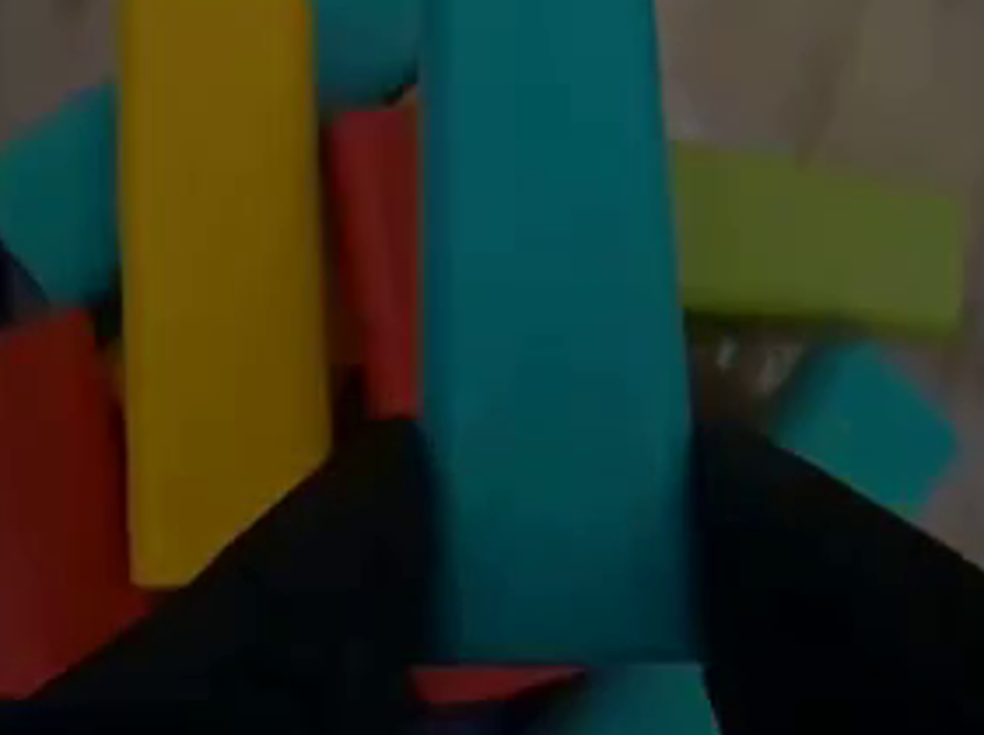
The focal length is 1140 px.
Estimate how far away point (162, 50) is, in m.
0.138
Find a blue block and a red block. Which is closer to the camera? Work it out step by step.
Blue block: pixel (555, 421), depth ≈ 9.7 cm
Red block: pixel (5, 404), depth ≈ 13.3 cm
Comparison: 9.7 < 13.3
Closer: blue block
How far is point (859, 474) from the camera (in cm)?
15.7
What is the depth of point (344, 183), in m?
0.143
